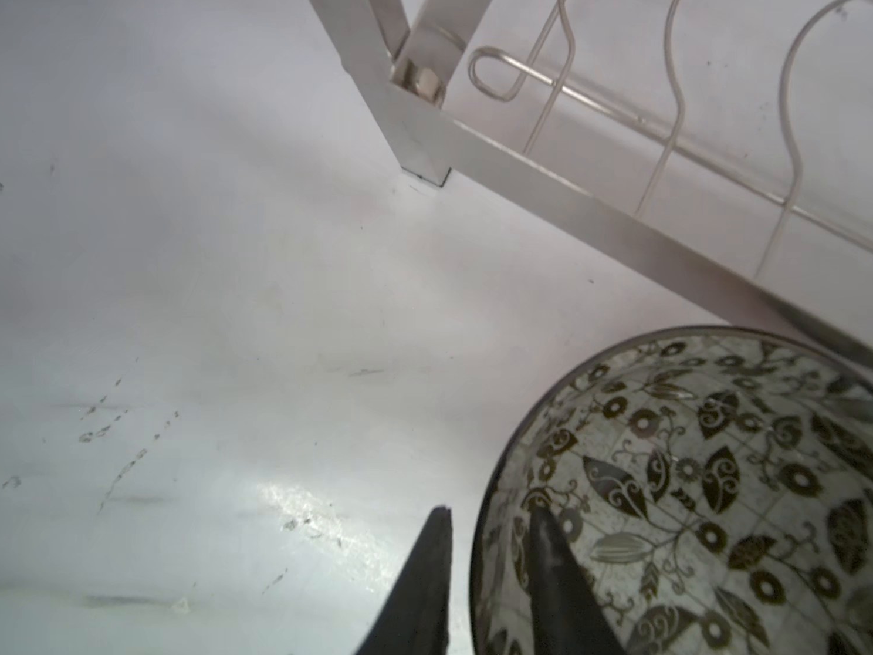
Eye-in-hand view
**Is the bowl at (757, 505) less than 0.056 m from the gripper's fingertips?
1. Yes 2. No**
2.

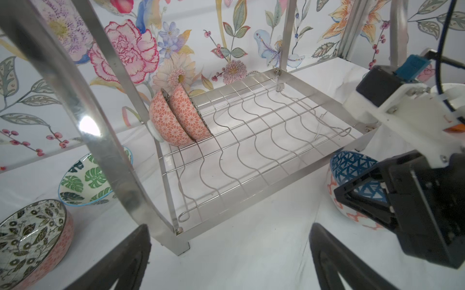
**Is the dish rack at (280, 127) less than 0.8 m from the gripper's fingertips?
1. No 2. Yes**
2.

